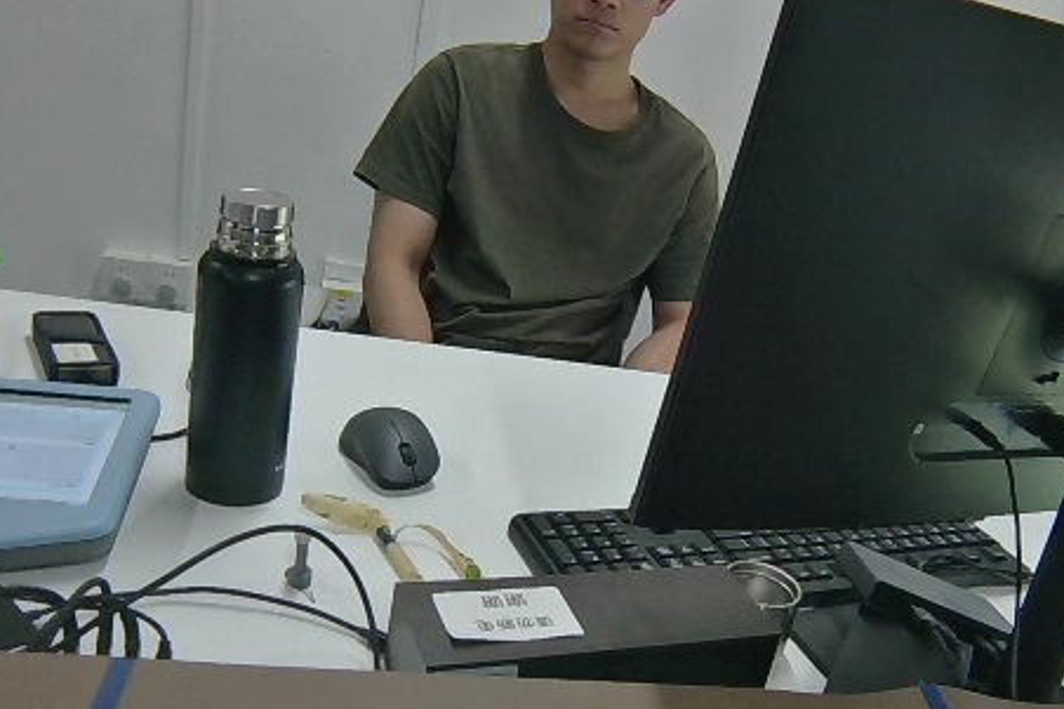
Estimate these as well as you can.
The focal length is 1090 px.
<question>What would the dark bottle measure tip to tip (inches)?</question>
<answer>9.1 inches.</answer>
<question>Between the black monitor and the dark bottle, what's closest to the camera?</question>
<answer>The black monitor.</answer>
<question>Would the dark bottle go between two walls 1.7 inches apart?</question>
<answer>No.</answer>
